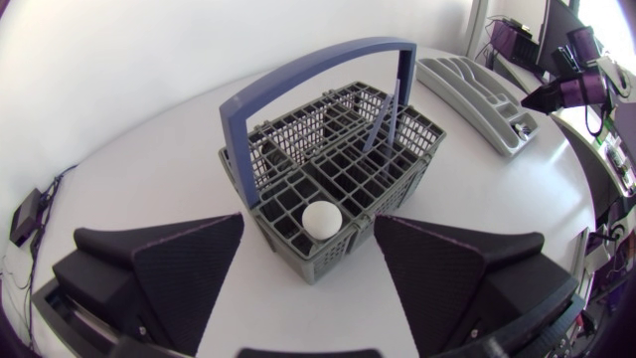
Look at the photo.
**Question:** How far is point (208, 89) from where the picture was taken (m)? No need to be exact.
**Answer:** The depth is 0.55 metres.

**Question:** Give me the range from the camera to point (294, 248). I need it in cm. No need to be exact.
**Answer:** It's about 15 centimetres away.

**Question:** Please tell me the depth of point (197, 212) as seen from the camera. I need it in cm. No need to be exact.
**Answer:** Looks like 31 centimetres.

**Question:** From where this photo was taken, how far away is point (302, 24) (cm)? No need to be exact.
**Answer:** About 56 centimetres.

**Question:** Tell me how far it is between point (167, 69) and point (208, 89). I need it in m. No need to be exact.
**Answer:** I'd say 0.13 metres.

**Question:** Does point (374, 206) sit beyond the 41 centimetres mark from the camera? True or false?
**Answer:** false

